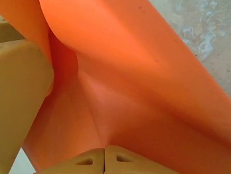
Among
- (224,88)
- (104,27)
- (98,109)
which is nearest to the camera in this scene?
(104,27)

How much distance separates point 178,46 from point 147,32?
0.034ft

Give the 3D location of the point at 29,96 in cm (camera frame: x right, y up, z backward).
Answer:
(-2.7, -0.3, -8.1)

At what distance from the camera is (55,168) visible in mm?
77

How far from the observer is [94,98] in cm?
9.1

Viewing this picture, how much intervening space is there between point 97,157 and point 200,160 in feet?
0.11

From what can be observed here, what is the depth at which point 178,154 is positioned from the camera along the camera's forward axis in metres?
0.09

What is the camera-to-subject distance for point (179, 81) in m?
0.07

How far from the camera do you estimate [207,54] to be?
24.1 cm

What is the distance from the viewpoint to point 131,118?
3.49 inches

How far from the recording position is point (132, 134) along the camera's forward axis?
3.56 inches

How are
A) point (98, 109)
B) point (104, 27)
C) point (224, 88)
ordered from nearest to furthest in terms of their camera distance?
point (104, 27)
point (98, 109)
point (224, 88)

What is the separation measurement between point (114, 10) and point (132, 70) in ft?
0.06

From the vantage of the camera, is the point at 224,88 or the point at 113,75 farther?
the point at 224,88

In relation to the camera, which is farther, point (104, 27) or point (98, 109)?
point (98, 109)

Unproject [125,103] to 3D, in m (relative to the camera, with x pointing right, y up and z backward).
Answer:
(0.003, -0.005, -0.087)

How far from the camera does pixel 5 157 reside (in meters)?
0.07

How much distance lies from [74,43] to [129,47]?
0.056ft

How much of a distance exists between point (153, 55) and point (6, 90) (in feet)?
0.14

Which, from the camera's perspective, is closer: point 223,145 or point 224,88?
point 223,145

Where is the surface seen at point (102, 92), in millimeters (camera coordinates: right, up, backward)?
(-4, -2, -89)

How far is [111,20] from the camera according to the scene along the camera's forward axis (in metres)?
0.07

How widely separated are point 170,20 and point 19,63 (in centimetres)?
21.6
